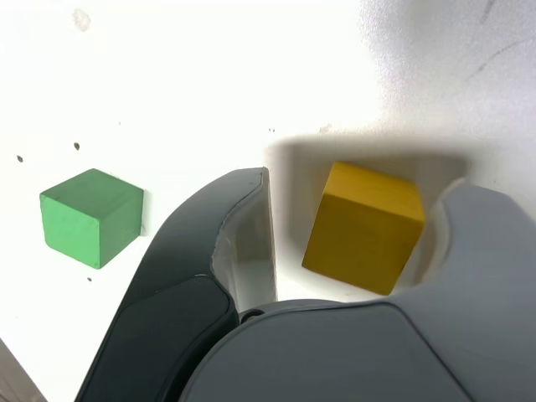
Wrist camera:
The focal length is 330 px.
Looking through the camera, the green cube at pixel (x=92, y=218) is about 17.6 cm away.
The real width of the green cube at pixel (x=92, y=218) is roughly 6.0 cm.
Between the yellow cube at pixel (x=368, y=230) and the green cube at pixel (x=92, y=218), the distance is 14.2 cm.
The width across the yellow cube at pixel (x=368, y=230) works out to 4.0 cm.
